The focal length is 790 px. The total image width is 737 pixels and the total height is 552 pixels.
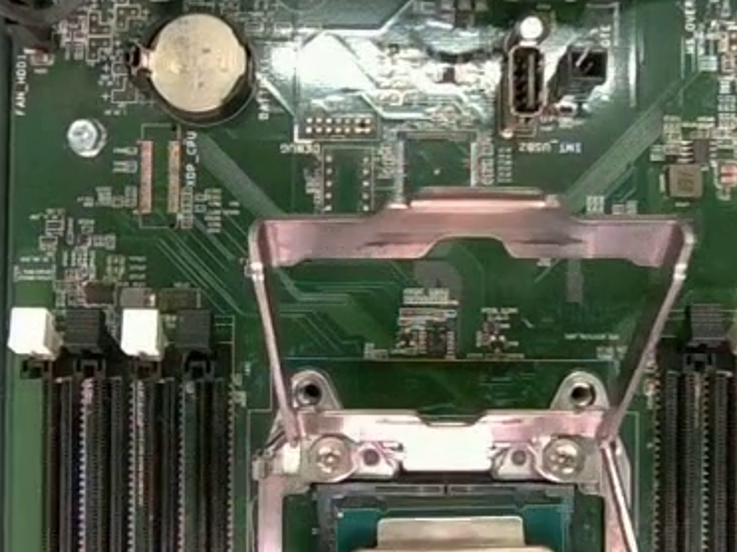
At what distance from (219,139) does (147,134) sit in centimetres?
1.5

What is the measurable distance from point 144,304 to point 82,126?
1.54 inches

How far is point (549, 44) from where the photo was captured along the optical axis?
0.164 meters

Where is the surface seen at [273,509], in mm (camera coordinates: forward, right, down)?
(157, -19, 47)

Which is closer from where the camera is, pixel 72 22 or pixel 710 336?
pixel 710 336

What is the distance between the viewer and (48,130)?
16.6 cm

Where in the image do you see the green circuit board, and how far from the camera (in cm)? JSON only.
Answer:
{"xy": [370, 88], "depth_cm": 16.5}

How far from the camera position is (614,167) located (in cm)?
16.2

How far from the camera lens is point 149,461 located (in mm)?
158

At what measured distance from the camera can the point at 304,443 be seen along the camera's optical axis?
0.153 metres

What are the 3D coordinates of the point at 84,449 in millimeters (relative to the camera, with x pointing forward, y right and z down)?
(159, -57, 35)

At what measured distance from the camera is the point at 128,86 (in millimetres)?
167

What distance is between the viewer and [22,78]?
167mm

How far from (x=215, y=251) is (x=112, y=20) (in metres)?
0.053

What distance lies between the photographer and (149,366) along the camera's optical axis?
15.4cm

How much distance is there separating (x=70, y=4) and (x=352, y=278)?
0.243ft

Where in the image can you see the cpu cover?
(469,237)
